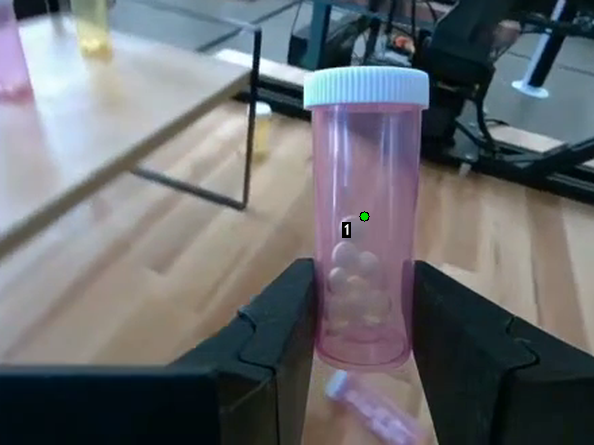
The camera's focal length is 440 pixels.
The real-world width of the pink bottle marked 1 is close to 2.1 centimeters.
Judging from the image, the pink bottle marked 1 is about 6.4 centimeters long.
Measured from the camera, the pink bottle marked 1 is 9.1 centimeters away.
